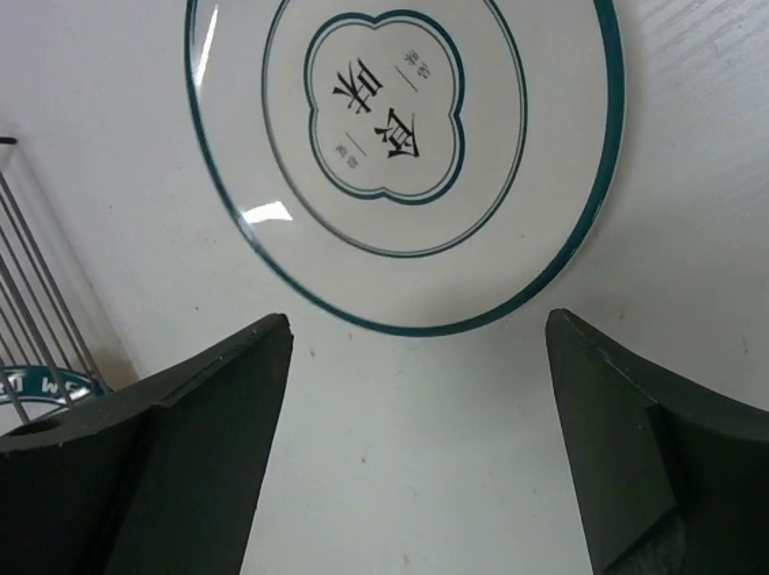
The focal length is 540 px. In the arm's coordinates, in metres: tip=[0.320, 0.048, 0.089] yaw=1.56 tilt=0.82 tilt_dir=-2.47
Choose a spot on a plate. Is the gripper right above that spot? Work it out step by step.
Plate: at (404, 89)
Where the gripper would land: (521, 264)
Gap right in the image ≈ -0.048 m
Gap up in the image ≈ 0.063 m
Image right, in the arm's axes = (cos(yaw), sin(yaw)) = (cos(1.56), sin(1.56)) = (0.011, 1.000)
Image up, in the arm's axes = (-sin(yaw), cos(yaw)) = (-1.000, 0.011)
Move = gap right × image right + gap up × image up = -0.048 × (0.011, 1.000) + 0.063 × (-1.000, 0.011) = (-0.064, -0.047) m
Goal = tip + move = (0.320, 0.048) + (-0.064, -0.047) = (0.256, 0.001) m
Length of the move = √((-0.064)² + (-0.047)²) = 0.079 m
Lined up (within 0.02 m)? 0.079 ≥ 0.02, so no
